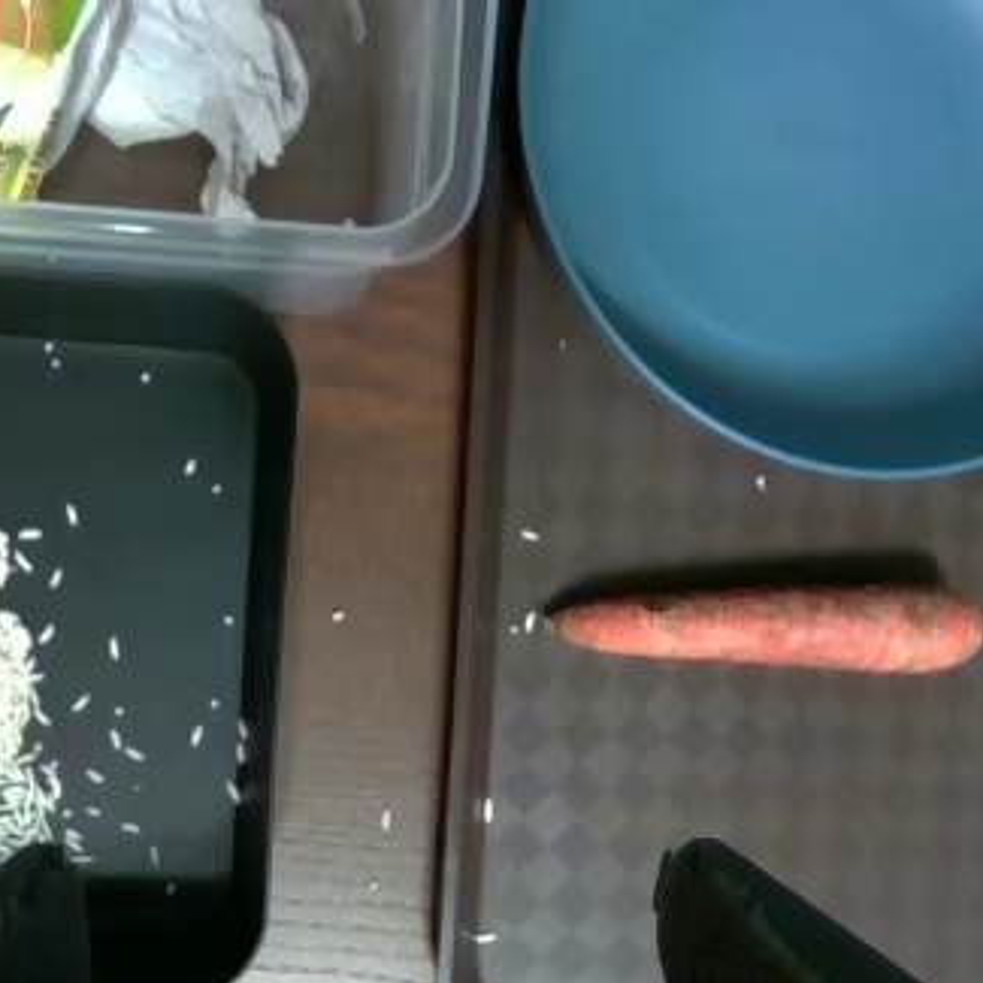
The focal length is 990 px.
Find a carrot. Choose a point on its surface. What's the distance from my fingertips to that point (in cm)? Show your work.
Where the fingertips would meet: pixel (355, 893), depth ≈ 9.5 cm
Carrot: pixel (878, 630), depth ≈ 28.5 cm
Ahead = object depth − fingertip depth = 28.5 − 9.5 = 19.0 cm
Right of the fingertips ≈ 15.1 cm
Down from the fingertips ≈ -0.9 cm
Distance = √(ahead² + right² + down²) = √(19.0² + 15.1² + (-0.9)²) = 24.3 cm
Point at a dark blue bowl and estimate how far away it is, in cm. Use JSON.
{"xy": [878, 192], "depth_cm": 31.0}
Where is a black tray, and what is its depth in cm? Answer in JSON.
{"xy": [170, 388], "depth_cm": 28.7}
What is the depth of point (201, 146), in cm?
28.6
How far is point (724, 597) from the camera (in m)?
0.292
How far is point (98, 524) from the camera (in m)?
0.285
